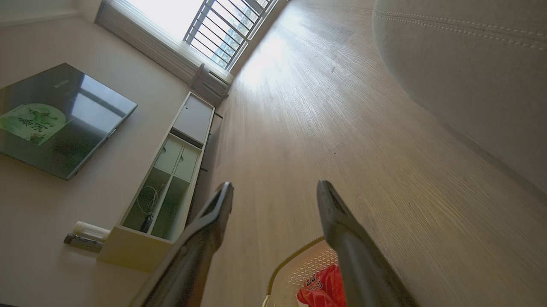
Query: Estimate the real-world distance between the spot at pixel <158, 153> and the basket located at <295, 258>. (in m) Digits only.
Result: 1.47
Query: The basket located at <295, 258> is how far from the camera, in m? Digits only.
Result: 0.47
Query: dist the low cabinet located at <171, 178> to the spot at pixel <173, 72>, in m? Digits only.
Result: 2.58
Query: Tell me how far into the scene the wall screen located at <55, 115> sits, measured from the camera. (in m) Digits only.
Result: 1.62
